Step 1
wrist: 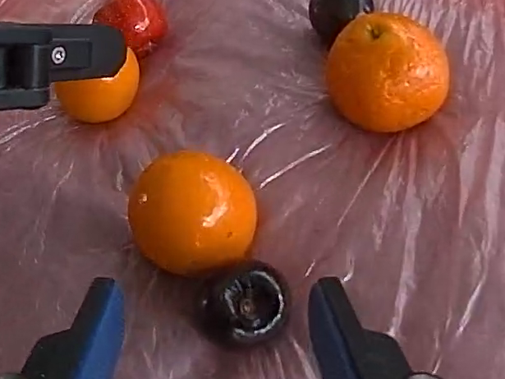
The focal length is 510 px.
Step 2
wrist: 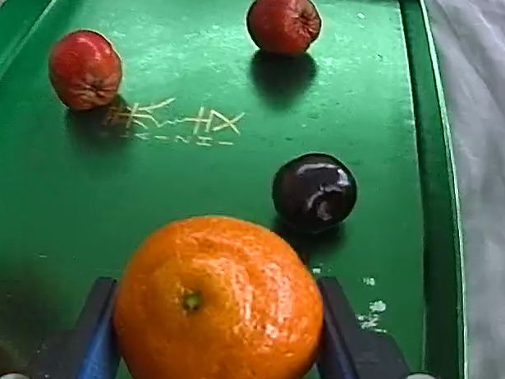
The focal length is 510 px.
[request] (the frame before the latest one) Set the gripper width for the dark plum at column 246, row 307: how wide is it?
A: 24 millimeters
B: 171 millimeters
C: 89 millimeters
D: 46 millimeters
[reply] A
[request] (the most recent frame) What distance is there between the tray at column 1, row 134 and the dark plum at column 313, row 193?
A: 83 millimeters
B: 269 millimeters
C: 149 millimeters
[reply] C
